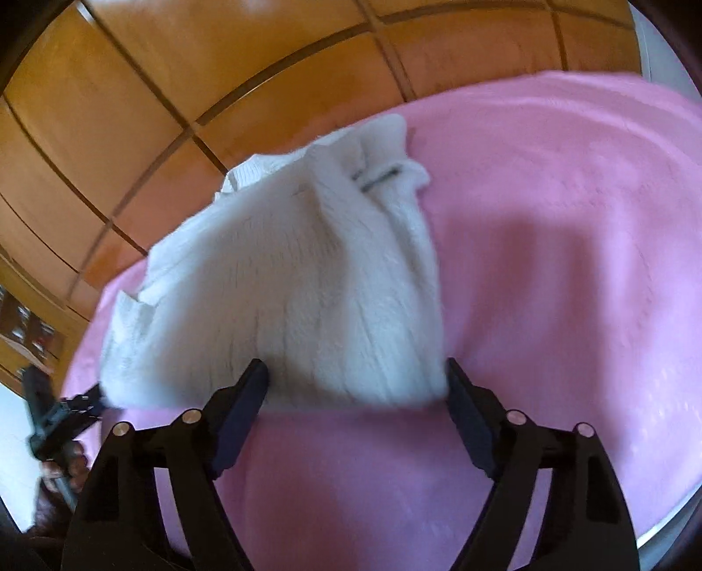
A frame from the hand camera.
Check if the point at (x=497, y=165) is closer to camera than the point at (x=434, y=118).
=> yes
Kindly provide the distance between the point at (x=145, y=190) and the point at (x=497, y=165). Reply in plain English.
=> About 68.8 cm, straight-line.
ok so the point at (x=338, y=96) and the point at (x=145, y=190), which one is further away from the camera in this shot
Reply in plain English.
=> Probably the point at (x=145, y=190).
How far does the camera sit from the point at (x=485, y=192)? Reply in plain English.
=> It's roughly 18.3 cm from the lens.
